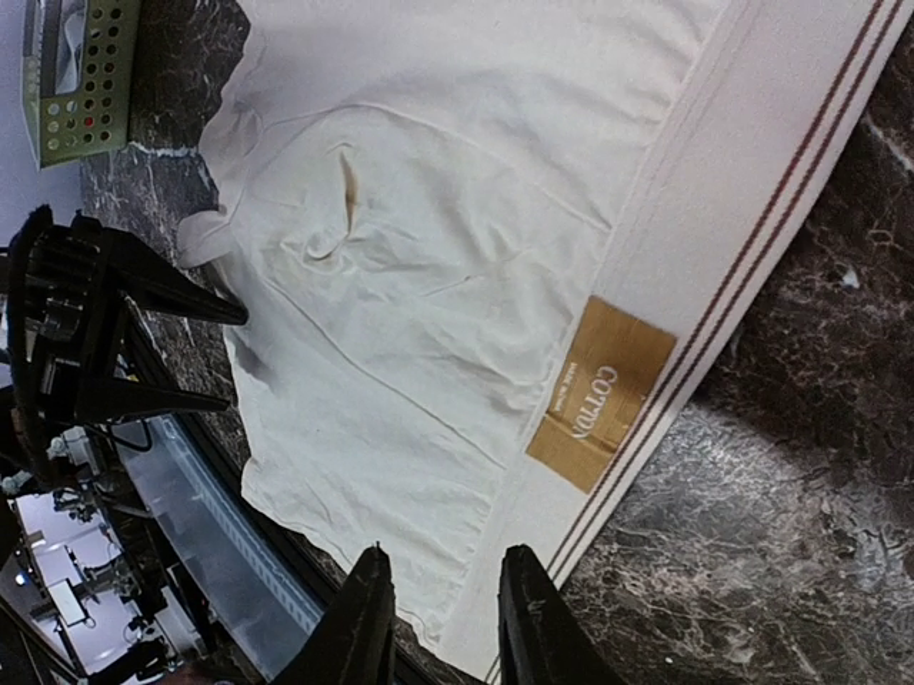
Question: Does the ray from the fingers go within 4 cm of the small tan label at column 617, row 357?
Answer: no

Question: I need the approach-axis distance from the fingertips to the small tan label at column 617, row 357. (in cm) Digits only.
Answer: 4.7

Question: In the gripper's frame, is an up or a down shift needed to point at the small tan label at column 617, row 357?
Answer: up

